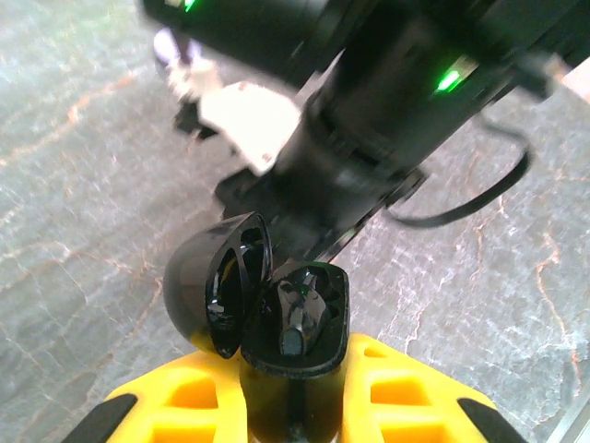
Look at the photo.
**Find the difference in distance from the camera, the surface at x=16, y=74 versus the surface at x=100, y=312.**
approximately 0.10 m

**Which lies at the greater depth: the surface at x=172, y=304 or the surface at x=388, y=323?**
the surface at x=388, y=323

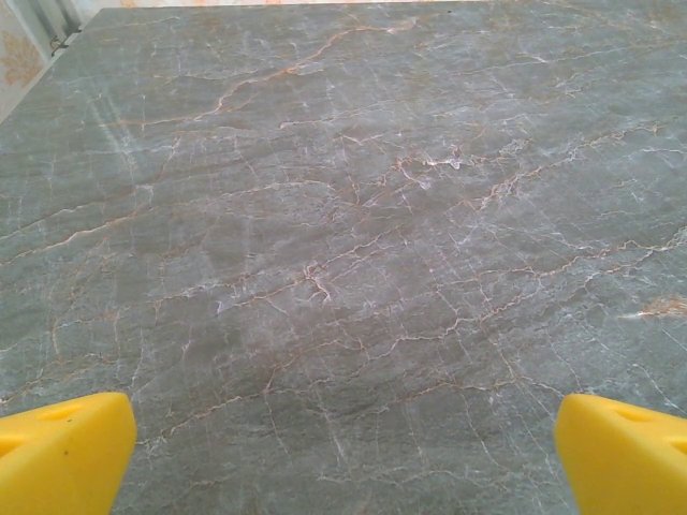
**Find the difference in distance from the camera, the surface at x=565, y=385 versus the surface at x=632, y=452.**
approximately 0.10 m

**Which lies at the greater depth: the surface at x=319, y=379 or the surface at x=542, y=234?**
the surface at x=542, y=234

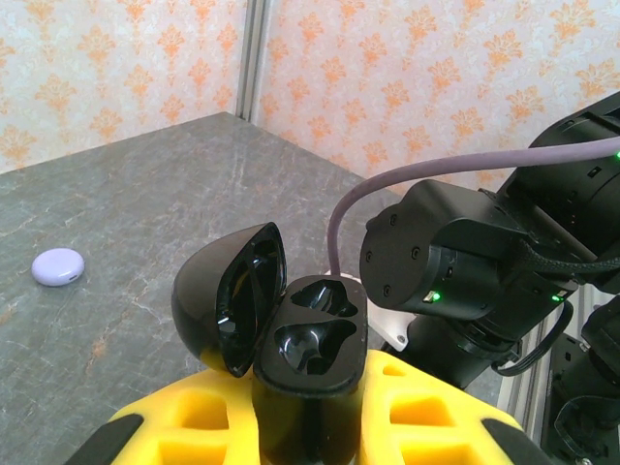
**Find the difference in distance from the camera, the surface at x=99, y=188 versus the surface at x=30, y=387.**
approximately 0.24 m

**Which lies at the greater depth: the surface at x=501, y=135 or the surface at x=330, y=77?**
the surface at x=330, y=77

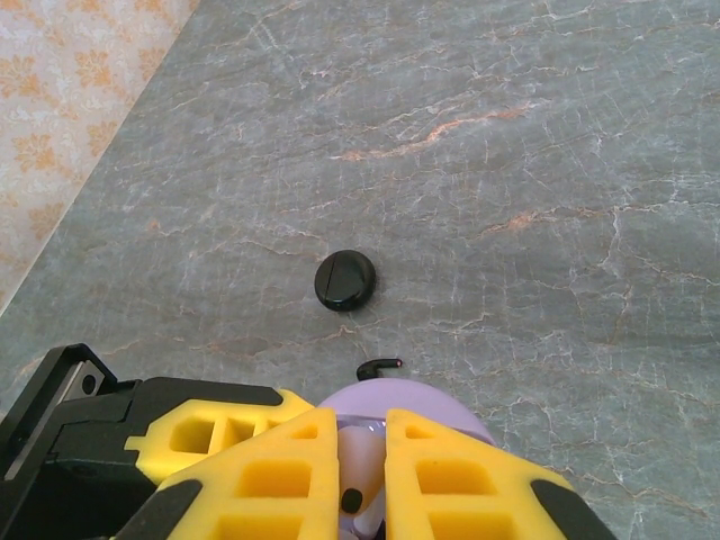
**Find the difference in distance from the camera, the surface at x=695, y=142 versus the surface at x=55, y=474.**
approximately 0.18 m

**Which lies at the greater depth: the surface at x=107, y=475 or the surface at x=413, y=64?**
the surface at x=413, y=64

